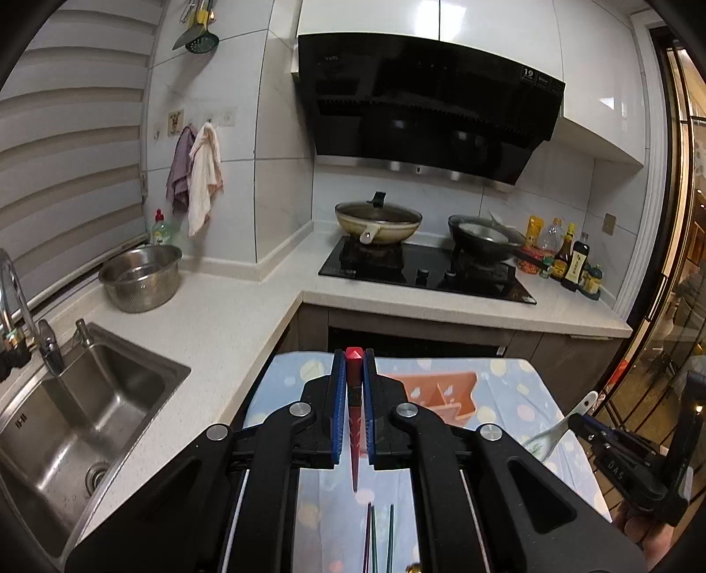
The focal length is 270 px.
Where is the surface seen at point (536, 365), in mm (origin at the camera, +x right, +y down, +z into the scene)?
(659, 286, 787)

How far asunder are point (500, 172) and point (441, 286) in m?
0.603

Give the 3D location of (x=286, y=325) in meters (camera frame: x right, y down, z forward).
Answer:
(-0.167, 0.100, 0.658)

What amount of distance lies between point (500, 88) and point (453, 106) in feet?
0.583

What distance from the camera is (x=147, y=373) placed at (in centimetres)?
40.5

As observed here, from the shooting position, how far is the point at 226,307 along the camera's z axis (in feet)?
2.091

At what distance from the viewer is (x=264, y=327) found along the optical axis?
58.6cm

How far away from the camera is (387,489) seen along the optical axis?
33.2 centimetres

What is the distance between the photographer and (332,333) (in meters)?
0.841

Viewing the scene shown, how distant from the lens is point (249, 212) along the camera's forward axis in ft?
2.267

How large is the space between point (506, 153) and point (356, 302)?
84.5 cm

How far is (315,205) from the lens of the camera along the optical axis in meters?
1.244

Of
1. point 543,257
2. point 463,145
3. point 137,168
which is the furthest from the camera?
point 543,257

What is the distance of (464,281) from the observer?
884 millimetres

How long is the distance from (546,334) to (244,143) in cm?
108.5

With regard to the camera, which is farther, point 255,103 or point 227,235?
point 227,235

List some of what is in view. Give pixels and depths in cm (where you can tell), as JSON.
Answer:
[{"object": "steel sink", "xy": [66, 419]}, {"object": "metal colander", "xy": [141, 278], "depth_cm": 52.8}, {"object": "red chopstick", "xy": [354, 441]}]

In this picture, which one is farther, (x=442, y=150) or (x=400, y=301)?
(x=442, y=150)
